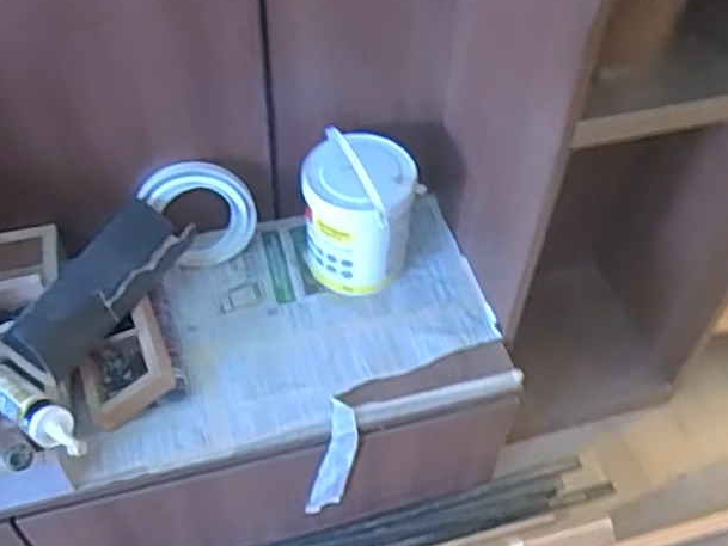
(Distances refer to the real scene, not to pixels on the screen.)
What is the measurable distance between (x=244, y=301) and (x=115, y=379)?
230 millimetres

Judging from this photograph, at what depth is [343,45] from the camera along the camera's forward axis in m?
1.22

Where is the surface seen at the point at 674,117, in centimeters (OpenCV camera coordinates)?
(37.6, -18.9, 93.4)

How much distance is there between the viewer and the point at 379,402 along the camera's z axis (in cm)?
116.8

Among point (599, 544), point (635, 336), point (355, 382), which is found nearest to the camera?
point (355, 382)

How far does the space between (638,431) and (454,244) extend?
56.8 cm

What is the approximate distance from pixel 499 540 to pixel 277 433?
48.7cm

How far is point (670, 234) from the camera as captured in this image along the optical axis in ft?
4.81

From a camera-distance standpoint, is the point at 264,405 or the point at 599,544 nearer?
the point at 264,405

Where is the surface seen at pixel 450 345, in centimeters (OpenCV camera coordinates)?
(13.3, 11.0, 122.1)

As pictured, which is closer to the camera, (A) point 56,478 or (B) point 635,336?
(A) point 56,478

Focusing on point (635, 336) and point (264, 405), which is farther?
point (635, 336)

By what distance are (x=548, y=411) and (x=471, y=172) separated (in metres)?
0.53

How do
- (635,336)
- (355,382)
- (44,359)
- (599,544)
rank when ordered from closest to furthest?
(44,359) < (355,382) < (599,544) < (635,336)

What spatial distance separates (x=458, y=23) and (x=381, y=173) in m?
0.26

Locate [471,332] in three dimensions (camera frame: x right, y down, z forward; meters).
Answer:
(0.169, 0.091, 1.240)

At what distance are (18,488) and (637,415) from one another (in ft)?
3.73

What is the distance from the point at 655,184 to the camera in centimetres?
146.4

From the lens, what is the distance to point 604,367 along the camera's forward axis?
1.53 meters

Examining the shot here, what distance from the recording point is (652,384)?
1515mm

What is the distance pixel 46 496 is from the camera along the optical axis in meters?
1.07

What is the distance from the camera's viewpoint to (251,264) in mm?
1330

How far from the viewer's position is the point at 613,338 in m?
1.56
